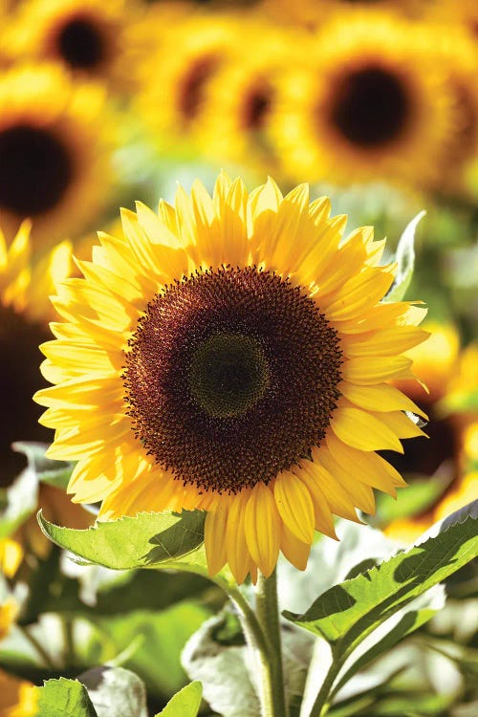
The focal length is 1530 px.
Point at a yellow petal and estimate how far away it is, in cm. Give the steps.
Location: (263, 529)
Edge pixels: (259, 483), (266, 576)
Apparent span = sqrt((266 - 259)**2 + (576 - 483)**2) = 93 px
Actual span ~ 4.0 cm
Distance = focal length * actual span / apparent span = 1530 * 4.0 / 93 = 65.8 cm
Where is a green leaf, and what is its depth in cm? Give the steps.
Location: (138, 541)
Edge pixels: (42, 530), (203, 541)
Apparent span = sqrt((203 - 42)**2 + (541 - 530)**2) = 161 px
Actual span ~ 6.6 cm
Distance = focal length * actual span / apparent span = 1530 * 6.6 / 161 = 62.7 cm
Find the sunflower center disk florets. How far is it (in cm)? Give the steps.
Location: (232, 378)
Edge pixels: (183, 481), (280, 278)
Apparent span = sqrt((280 - 183)**2 + (481 - 278)**2) = 225 px
Actual span ~ 10.2 cm
Distance = focal length * actual span / apparent span = 1530 * 10.2 / 225 = 69.4 cm
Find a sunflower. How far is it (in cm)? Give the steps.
Location: (233, 369)
Edge pixels: (124, 211), (351, 518)
Apparent span = sqrt((351 - 124)**2 + (518 - 211)**2) = 382 px
Actual span ~ 17.0 cm
Distance = focal length * actual span / apparent span = 1530 * 17.0 / 382 = 68.1 cm
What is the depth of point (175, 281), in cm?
68.9
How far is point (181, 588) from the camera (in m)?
0.832
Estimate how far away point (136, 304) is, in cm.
69.2
